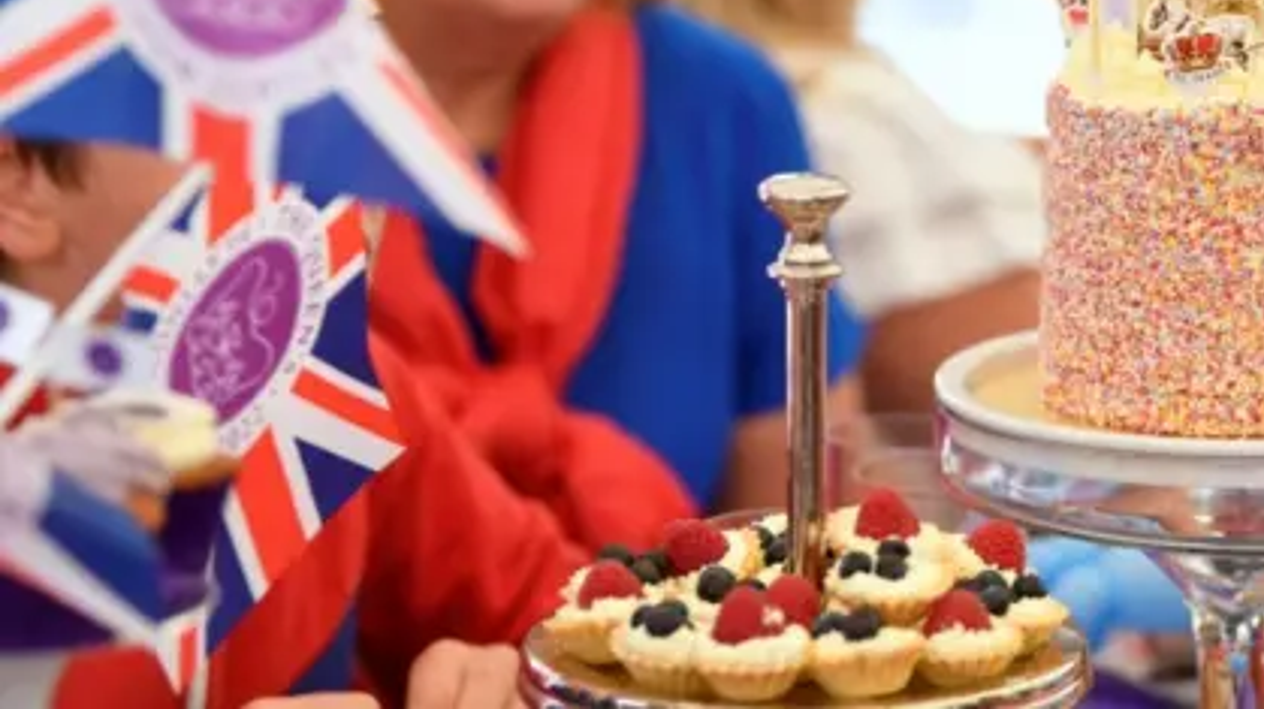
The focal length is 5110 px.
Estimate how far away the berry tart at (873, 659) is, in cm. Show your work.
Edge pixels: (810, 652), (923, 652)
Actual size ≈ 4.4 cm
Size in the image = 923 - 810 = 113 px
Distance = focal length · actual size / size in the image = 5110 · 4.4 / 113 = 199.0 cm
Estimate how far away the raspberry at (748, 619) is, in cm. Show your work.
Edge pixels: (712, 624), (787, 624)
Actual size ≈ 3.0 cm
Size in the image = 787 - 712 = 75 px
Distance = focal length · actual size / size in the image = 5110 · 3.0 / 75 = 204.4 cm
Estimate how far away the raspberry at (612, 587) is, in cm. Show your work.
Edge pixels: (575, 595), (642, 584)
Actual size ≈ 2.8 cm
Size in the image = √((642 - 575)² + (595 - 584)²) = 68 px
Distance = focal length · actual size / size in the image = 5110 · 2.8 / 68 = 210.4 cm
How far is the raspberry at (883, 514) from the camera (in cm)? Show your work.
Edge pixels: (854, 523), (920, 523)
Actual size ≈ 2.8 cm
Size in the image = 920 - 854 = 66 px
Distance = focal length · actual size / size in the image = 5110 · 2.8 / 66 = 216.8 cm
